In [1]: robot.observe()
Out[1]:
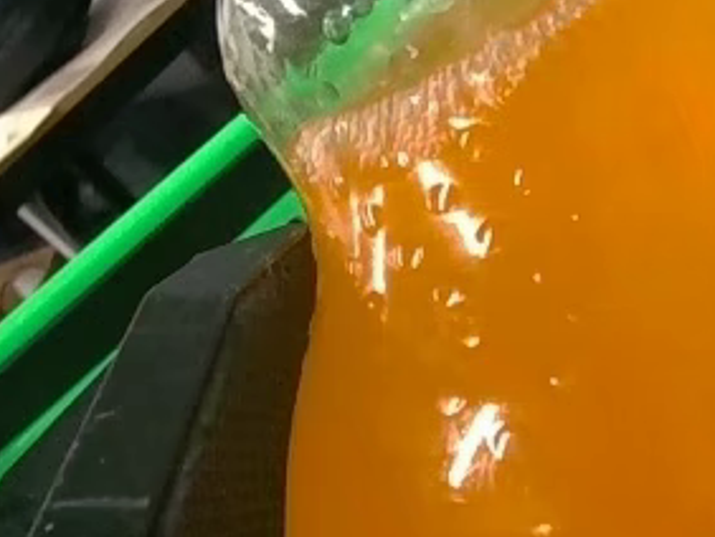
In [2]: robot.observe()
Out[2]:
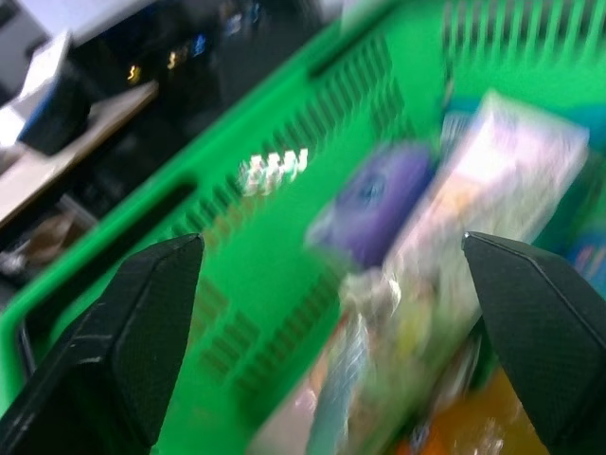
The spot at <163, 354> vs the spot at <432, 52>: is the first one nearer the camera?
yes
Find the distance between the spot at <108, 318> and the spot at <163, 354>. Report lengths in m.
0.015
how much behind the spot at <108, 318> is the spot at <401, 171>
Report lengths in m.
0.204
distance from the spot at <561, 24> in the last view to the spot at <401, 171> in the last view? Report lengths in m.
0.141
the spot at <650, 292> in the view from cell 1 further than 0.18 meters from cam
no
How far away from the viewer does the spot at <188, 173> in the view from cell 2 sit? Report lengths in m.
0.232
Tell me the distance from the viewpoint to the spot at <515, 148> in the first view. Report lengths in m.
0.084
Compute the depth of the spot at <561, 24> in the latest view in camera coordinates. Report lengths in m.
0.246
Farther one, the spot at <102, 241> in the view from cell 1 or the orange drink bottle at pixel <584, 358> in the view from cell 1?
spot at <102, 241> in the view from cell 1
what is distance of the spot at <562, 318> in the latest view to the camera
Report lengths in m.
0.067
